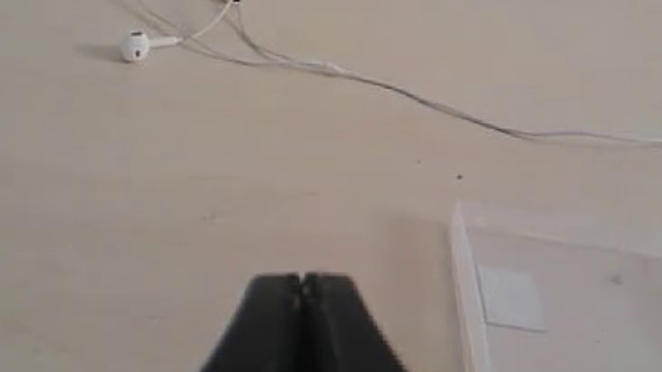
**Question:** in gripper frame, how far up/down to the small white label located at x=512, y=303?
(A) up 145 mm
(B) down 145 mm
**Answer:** B

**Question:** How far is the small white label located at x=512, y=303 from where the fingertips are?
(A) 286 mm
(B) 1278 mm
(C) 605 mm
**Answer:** A

